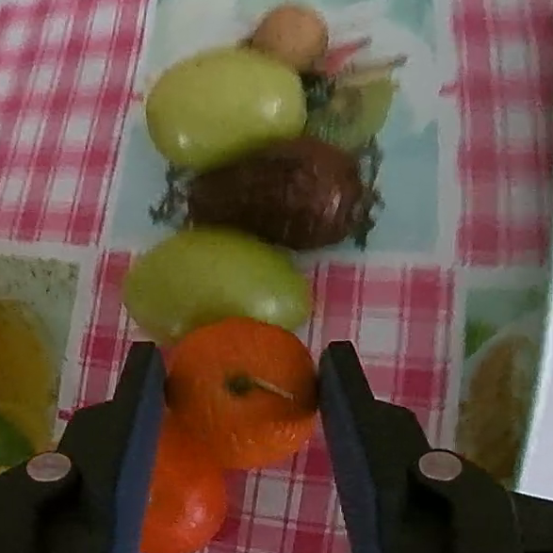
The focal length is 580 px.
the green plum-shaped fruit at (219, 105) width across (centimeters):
3.6
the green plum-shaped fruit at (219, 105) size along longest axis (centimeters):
5.0
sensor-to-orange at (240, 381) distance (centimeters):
11.1
